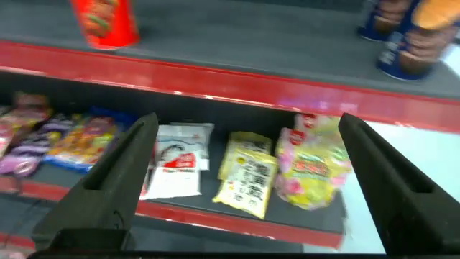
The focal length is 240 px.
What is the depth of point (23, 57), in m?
0.336
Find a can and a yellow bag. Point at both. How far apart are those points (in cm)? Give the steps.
Can: at (106, 17), depth ≈ 29.1 cm
Yellow bag: at (243, 193), depth ≈ 62.9 cm
Gap in the image plane ≈ 36.0 cm
Depth gap = 62.9 − 29.1 = 33.8 cm
Straight-line distance = √(gap in the image plane² + depth gap²) = √(36.0² + 33.8²) = 49.4 cm
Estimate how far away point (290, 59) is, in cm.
33.5
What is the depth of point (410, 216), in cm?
7.4
